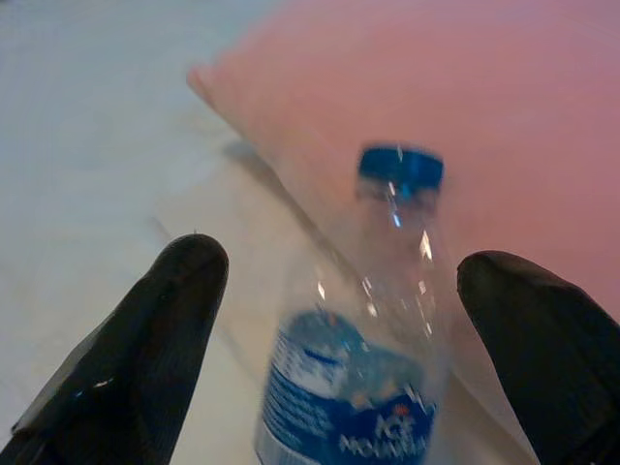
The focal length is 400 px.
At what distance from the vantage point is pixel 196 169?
0.349 metres

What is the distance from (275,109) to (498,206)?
141mm

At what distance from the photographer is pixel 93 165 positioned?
0.376 m

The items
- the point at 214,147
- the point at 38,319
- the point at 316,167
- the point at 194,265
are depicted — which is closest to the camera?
the point at 194,265

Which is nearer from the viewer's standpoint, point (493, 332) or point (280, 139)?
point (493, 332)

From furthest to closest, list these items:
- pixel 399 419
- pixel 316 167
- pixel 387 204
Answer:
pixel 316 167
pixel 387 204
pixel 399 419

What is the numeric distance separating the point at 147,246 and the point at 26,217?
0.443 ft

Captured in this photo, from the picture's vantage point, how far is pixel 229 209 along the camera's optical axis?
12.29 inches

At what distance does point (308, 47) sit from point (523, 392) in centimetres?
19.3

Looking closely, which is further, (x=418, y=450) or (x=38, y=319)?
(x=38, y=319)

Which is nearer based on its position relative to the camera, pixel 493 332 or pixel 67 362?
pixel 67 362

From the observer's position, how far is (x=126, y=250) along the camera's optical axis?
304 mm

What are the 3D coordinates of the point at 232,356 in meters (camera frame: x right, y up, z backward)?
(-0.050, -0.074, -0.235)

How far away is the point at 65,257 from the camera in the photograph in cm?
30.9

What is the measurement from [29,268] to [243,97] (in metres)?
0.222

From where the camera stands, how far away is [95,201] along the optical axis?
34.4 centimetres

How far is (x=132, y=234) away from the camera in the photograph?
1.026ft

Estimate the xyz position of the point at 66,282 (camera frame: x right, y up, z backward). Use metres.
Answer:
(-0.187, -0.037, -0.294)

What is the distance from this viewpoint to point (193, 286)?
0.079 metres

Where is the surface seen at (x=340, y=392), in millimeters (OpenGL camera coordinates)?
(8, -48, -117)

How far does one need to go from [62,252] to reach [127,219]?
0.182 feet

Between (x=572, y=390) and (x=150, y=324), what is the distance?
0.228ft

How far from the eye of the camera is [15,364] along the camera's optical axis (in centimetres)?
25.8
